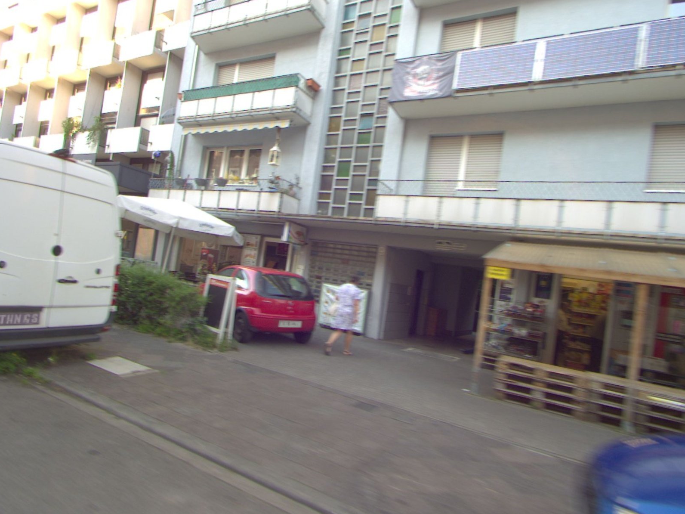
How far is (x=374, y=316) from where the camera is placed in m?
11.2

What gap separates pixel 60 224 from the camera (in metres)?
5.03

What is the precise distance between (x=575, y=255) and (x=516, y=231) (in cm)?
132

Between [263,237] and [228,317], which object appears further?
[263,237]

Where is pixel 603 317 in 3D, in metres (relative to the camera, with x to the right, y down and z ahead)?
(6.07, 1.35, 10.18)

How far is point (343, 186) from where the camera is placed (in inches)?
509

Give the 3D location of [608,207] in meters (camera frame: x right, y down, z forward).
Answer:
(4.76, -0.85, 7.89)

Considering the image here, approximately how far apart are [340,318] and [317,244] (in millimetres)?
4670

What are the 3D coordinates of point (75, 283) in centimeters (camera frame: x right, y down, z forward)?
(-338, 32, 518)

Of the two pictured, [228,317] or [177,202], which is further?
[177,202]

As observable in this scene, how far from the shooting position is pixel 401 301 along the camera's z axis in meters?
12.3

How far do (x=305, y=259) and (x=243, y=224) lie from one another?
258cm

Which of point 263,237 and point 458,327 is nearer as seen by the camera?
point 263,237

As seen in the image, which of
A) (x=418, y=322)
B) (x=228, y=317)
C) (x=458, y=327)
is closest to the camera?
(x=228, y=317)

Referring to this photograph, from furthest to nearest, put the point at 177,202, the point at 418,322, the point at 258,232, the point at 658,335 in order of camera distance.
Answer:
the point at 418,322
the point at 258,232
the point at 177,202
the point at 658,335

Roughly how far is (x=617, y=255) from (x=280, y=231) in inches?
330

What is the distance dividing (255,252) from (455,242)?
614cm

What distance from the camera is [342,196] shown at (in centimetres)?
1354

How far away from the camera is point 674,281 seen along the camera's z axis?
573 centimetres

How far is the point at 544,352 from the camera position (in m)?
9.35

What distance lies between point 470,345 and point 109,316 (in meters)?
10.7

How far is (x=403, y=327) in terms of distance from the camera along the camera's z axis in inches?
495

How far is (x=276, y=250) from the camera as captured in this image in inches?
766
